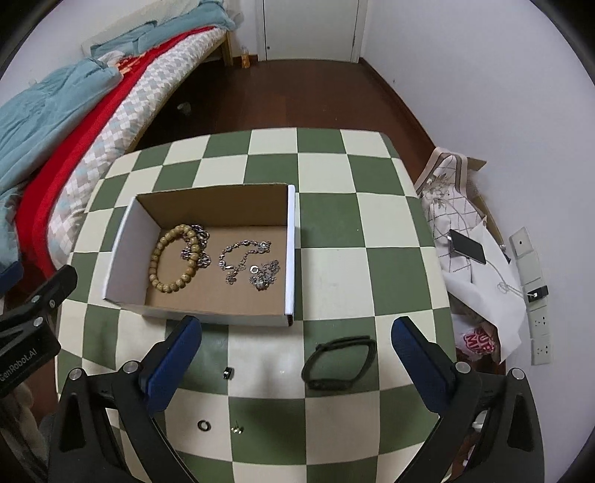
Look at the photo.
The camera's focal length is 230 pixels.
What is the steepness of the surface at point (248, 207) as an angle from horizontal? 86°
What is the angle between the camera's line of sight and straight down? 27°
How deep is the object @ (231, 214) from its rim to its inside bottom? 0.07 m
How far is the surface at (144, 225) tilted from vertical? 1°
